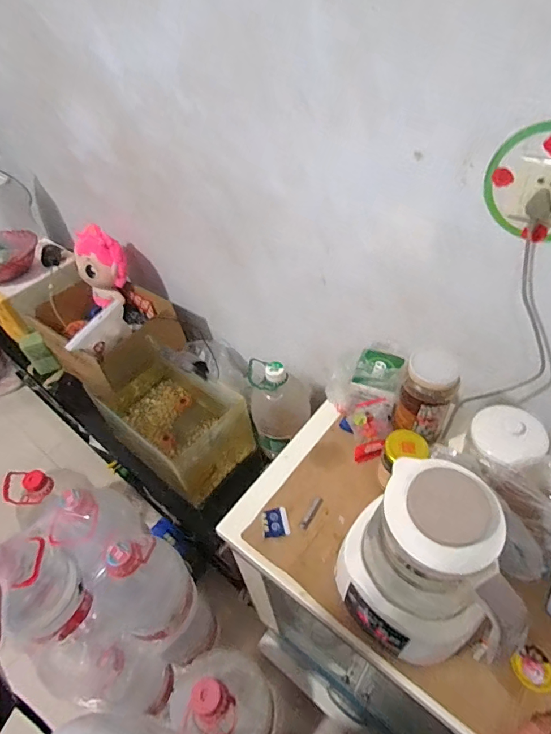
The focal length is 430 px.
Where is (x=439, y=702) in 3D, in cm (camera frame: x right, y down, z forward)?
(18.9, 38.6, 49.2)

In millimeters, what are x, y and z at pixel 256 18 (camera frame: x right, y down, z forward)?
(-30, -561, 687)

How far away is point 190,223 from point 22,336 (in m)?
0.73

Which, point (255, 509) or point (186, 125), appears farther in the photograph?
point (186, 125)

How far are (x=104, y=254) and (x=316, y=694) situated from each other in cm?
133.8

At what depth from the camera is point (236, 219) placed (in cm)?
106.8

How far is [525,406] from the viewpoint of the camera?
804mm

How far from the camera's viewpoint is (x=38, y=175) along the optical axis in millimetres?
1522

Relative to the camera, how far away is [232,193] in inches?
40.09

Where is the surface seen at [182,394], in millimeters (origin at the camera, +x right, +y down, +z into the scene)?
(-283, 85, 1297)

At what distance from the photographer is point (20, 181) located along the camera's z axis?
4.856 ft

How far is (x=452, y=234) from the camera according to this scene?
70.2cm

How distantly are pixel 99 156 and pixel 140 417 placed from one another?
0.79 meters

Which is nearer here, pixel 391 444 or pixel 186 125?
pixel 391 444

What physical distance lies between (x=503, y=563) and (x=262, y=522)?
31.8 cm

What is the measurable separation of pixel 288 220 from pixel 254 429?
0.54m

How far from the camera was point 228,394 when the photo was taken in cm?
107.8

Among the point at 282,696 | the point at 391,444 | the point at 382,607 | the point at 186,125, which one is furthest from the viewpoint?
the point at 282,696

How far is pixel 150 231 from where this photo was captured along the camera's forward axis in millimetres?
1397

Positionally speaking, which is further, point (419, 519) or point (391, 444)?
point (391, 444)

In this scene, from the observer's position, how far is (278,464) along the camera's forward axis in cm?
70.6

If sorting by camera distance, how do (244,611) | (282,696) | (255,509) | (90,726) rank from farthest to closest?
(244,611)
(282,696)
(90,726)
(255,509)

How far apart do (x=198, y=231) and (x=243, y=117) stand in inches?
16.39
